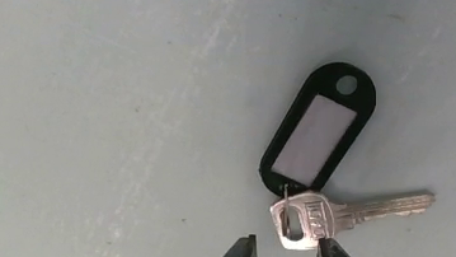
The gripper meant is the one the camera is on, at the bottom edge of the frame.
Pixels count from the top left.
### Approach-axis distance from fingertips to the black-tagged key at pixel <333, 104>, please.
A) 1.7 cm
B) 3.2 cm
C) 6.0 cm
B

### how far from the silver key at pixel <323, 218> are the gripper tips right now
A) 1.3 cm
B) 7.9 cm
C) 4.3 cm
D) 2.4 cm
D

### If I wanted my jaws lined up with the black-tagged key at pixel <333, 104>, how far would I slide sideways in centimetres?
1.4 cm to the right

